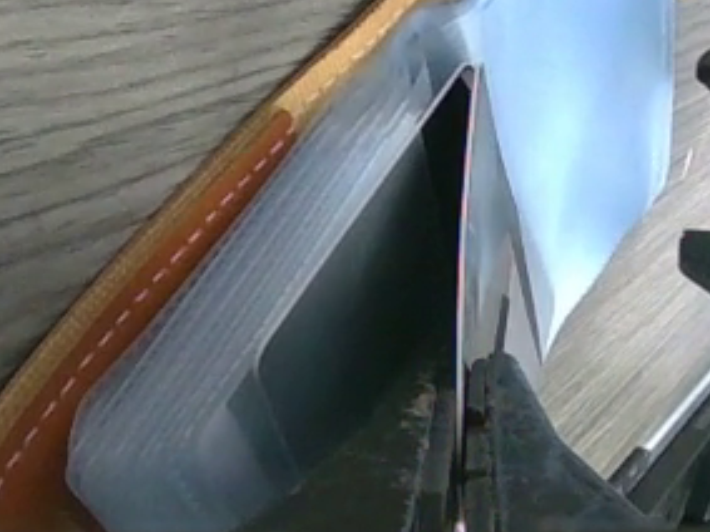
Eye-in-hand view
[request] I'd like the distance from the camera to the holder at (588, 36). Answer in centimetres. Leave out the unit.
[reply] 17.2
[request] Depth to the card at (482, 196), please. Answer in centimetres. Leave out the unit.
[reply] 15.3
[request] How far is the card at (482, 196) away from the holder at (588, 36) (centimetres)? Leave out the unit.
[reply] 3.9
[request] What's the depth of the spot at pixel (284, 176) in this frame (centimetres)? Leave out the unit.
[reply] 12.7
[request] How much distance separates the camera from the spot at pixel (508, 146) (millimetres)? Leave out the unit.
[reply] 162
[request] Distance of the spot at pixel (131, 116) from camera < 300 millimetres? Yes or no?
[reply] yes
